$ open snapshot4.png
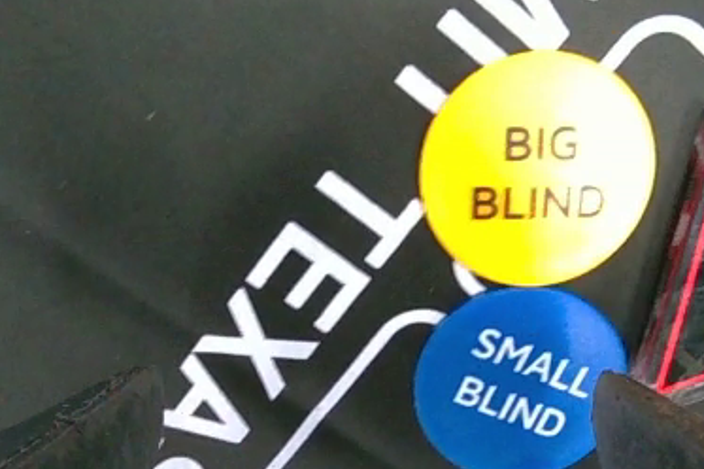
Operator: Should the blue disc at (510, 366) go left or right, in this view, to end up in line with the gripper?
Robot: left
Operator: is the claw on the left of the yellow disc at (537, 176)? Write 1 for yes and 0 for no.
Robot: 1
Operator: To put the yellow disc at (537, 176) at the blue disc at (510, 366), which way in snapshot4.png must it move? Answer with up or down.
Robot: down
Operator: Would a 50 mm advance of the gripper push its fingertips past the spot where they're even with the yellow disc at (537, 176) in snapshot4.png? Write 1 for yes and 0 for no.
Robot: 1
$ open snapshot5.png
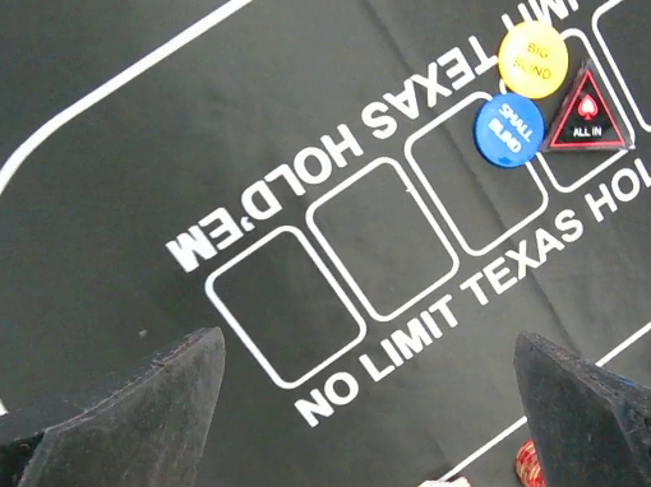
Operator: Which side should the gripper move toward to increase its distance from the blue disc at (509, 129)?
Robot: left
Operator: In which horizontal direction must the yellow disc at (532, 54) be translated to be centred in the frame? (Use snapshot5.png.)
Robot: left
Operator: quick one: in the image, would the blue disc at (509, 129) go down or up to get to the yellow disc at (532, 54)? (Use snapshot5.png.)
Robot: up
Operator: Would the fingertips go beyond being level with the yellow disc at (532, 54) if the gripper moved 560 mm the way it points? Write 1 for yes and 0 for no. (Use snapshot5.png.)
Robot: 1
